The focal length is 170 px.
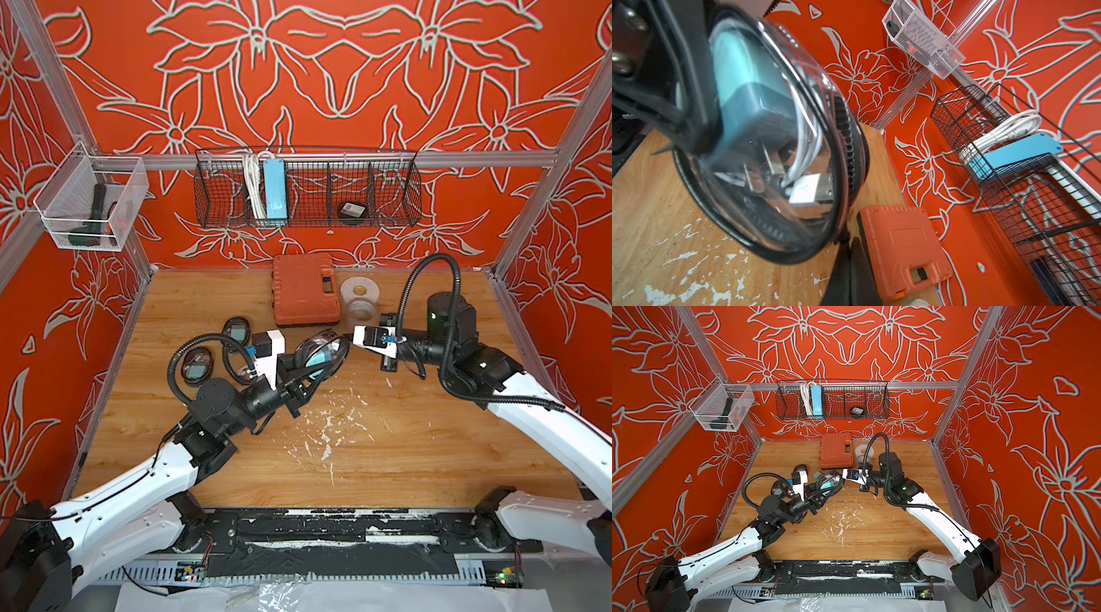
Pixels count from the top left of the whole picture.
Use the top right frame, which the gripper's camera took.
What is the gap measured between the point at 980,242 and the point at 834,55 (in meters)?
0.715

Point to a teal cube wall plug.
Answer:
[754, 110]

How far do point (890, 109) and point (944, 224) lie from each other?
1.736ft

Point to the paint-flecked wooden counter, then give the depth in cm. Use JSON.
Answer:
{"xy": [663, 213], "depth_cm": 27.2}

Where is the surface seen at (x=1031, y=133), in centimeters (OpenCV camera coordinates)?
(39.0, -4.0, 39.7)

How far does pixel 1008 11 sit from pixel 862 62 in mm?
473

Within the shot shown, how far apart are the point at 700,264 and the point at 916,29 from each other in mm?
662

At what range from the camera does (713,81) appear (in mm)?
66

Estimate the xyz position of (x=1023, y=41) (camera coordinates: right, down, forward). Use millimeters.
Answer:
(465, -290, 488)

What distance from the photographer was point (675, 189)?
0.296 metres

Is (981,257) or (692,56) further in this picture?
(981,257)

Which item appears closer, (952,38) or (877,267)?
(877,267)

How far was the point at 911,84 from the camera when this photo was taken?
777 millimetres

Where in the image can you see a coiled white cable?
(807, 144)

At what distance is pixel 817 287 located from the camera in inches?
13.40

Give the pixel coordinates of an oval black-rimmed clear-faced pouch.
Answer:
[775,170]

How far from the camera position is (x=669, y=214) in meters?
0.275

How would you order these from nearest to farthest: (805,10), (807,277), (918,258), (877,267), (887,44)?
(807,277) < (877,267) < (918,258) < (805,10) < (887,44)

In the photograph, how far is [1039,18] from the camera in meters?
0.469

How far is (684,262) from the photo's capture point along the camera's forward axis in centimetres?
25.7

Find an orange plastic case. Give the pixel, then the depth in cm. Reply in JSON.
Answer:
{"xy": [900, 247], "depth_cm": 44.8}

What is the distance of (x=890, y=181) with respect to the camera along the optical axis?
2.242 feet
